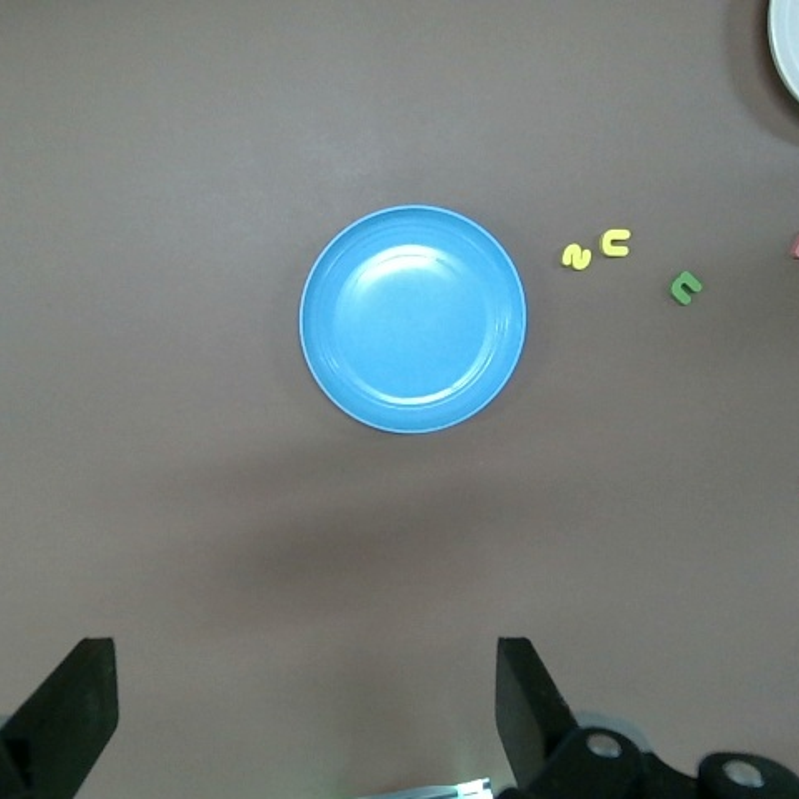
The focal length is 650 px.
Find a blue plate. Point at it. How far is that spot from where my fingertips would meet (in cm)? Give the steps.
Where the fingertips would meet: pixel (309, 650), depth ≈ 16.4 cm
Blue plate: pixel (413, 318), depth ≈ 58.1 cm
Forward = object depth - fingertip depth = 58.1 - 16.4 = 41.7 cm
Right of the fingertips ≈ 6.8 cm
Down from the fingertips ≈ -14.1 cm
Total distance = sqrt(forward^2 + right^2 + down^2) = sqrt(41.7^2 + 6.8^2 + (-14.1)^2) = 44.5 cm
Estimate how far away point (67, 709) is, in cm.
12.4
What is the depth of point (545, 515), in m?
0.622
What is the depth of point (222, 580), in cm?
62.8
